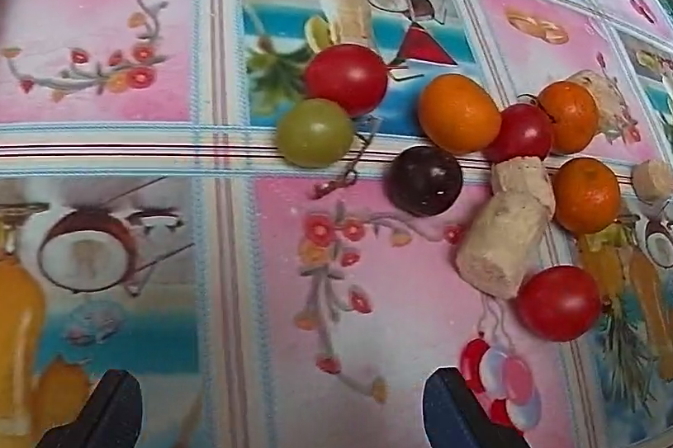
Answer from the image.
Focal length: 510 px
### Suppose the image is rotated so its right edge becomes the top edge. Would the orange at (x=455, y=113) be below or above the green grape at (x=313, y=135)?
above

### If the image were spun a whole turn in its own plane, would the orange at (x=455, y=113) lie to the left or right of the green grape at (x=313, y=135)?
right

